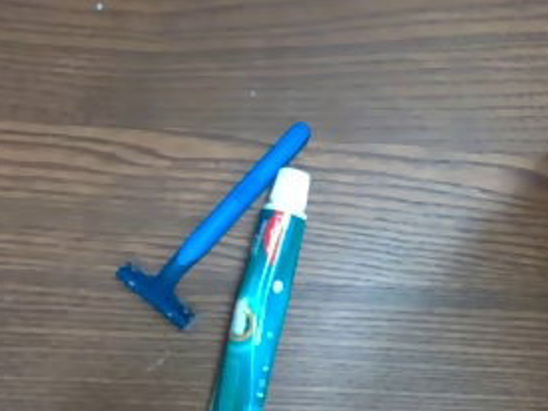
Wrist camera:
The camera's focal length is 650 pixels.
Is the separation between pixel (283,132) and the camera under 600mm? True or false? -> true
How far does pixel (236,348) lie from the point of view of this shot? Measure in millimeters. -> 289
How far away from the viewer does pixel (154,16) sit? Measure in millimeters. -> 343
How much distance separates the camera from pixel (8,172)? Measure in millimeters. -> 324
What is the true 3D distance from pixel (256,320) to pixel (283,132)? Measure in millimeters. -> 98
